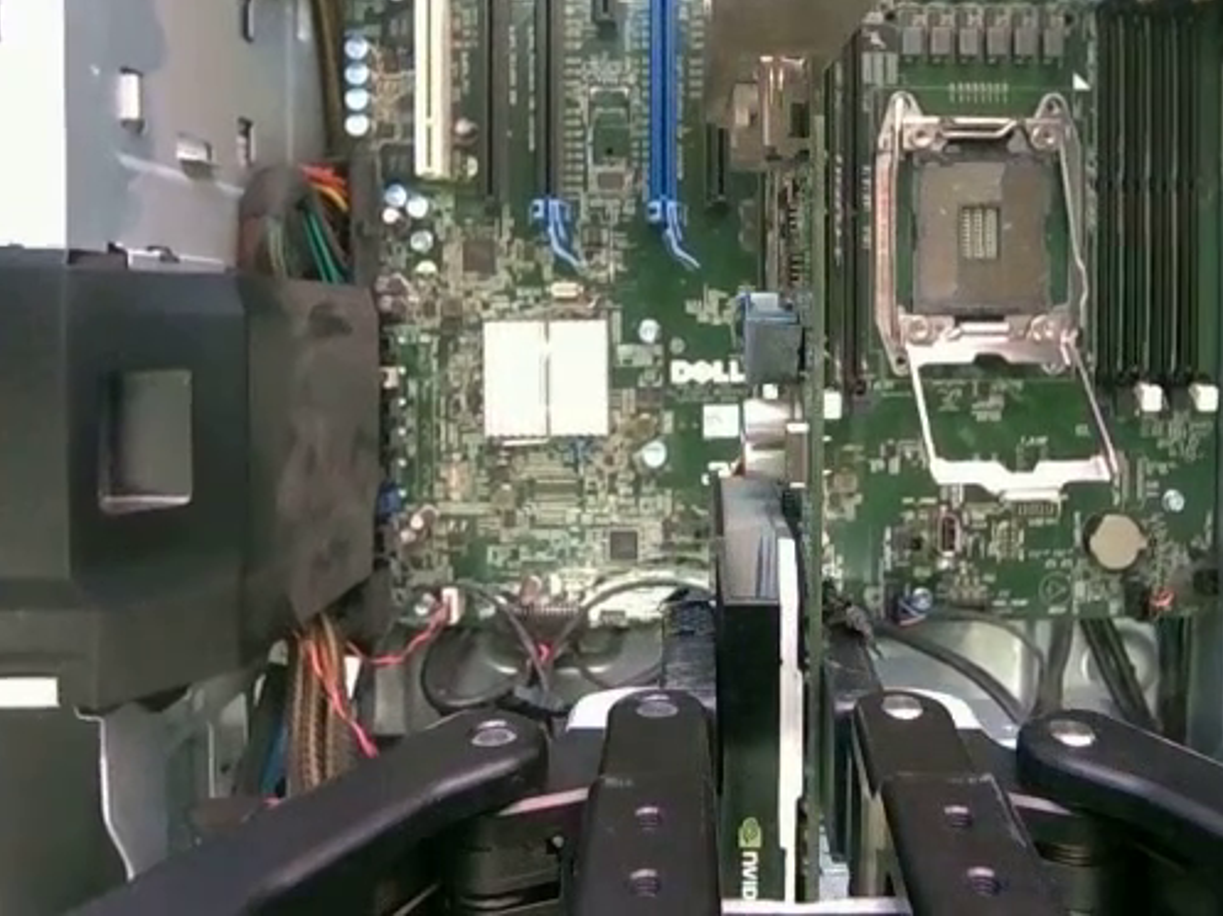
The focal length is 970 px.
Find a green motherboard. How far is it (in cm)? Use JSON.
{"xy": [522, 249], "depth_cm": 35.2}
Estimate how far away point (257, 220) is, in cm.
28.1
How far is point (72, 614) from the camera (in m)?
0.211
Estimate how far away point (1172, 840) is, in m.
0.086
